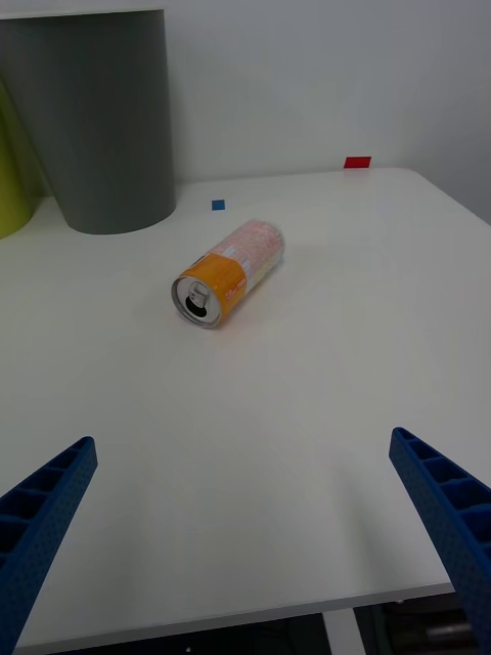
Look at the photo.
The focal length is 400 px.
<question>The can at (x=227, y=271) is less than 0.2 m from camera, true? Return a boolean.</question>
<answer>false</answer>
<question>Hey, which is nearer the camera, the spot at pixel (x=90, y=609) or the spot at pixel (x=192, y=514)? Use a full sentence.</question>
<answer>In the comparison between the spot at pixel (x=90, y=609) and the spot at pixel (x=192, y=514), the closer to the camera is the spot at pixel (x=90, y=609).</answer>
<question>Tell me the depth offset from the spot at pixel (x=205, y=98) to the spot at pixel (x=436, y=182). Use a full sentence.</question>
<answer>How much farther the spot at pixel (x=436, y=182) is than the spot at pixel (x=205, y=98) from the camera: 0.112 m.</answer>
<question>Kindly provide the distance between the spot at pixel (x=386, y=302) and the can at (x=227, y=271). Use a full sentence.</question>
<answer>The segment joining the spot at pixel (x=386, y=302) and the can at (x=227, y=271) has a length of 0.153 m.</answer>
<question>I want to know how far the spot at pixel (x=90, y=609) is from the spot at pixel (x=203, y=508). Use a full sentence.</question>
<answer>The 3D distance between the spot at pixel (x=90, y=609) and the spot at pixel (x=203, y=508) comes to 0.072 m.</answer>
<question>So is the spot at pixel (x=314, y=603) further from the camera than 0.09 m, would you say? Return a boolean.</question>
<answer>true</answer>
